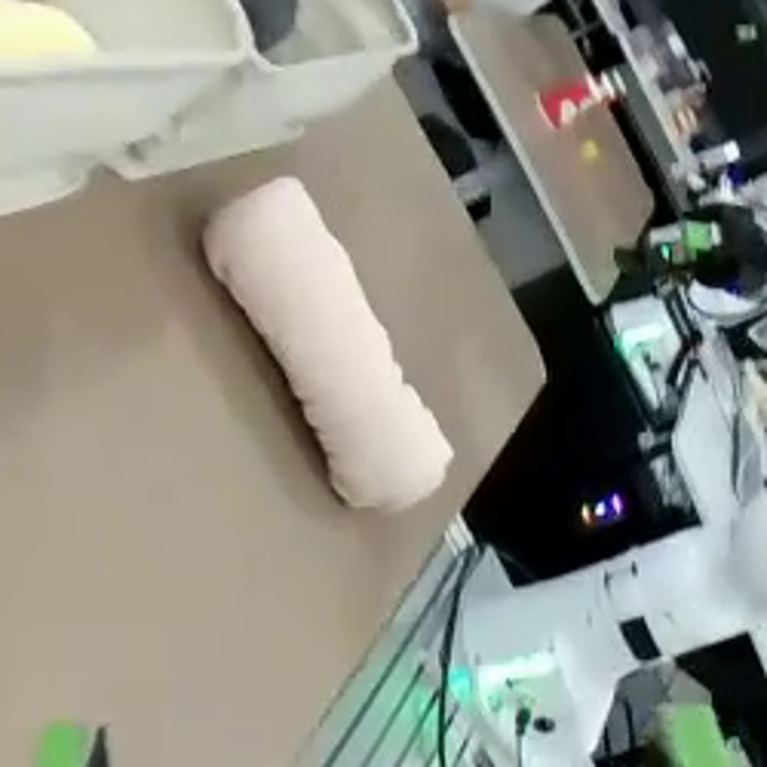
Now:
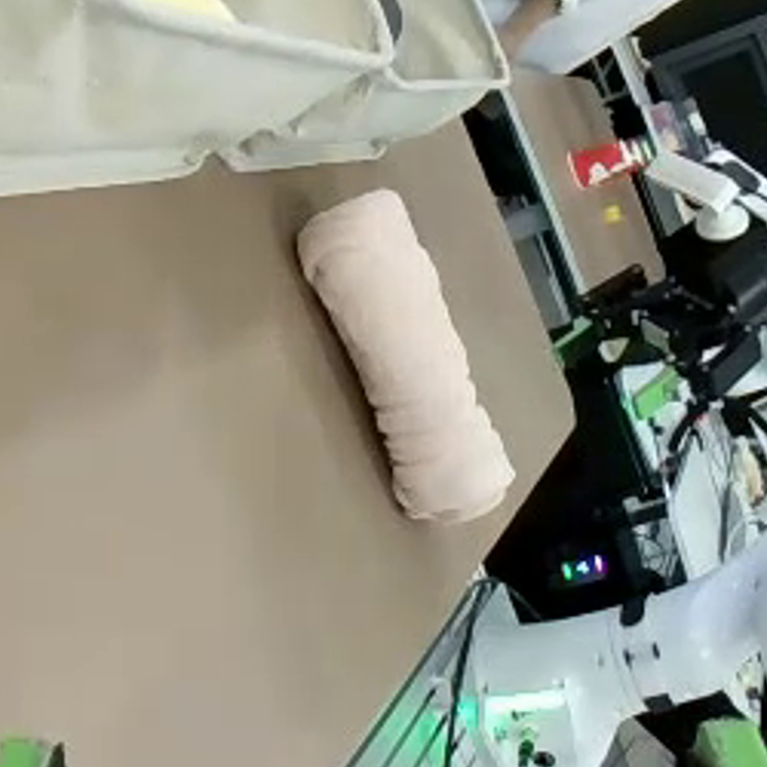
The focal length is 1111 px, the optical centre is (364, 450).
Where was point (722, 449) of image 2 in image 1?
[728, 375]
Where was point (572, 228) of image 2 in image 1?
[545, 171]
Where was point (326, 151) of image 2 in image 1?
[235, 142]
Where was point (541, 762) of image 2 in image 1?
[541, 727]
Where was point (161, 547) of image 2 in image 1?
[63, 582]
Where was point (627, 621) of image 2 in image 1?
[614, 577]
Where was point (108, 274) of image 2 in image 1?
out of view
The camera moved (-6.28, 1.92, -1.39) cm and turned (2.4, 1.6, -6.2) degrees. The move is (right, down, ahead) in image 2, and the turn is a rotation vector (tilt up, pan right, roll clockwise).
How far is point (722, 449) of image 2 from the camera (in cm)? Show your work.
Match in image 1: (728, 375)
Lens distortion: too large to triangulate
Estimated depth ≈ 276.2 cm
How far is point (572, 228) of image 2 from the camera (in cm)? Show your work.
Match in image 1: (545, 171)
Lens distortion: too large to triangulate
Estimated depth ≈ 205.6 cm
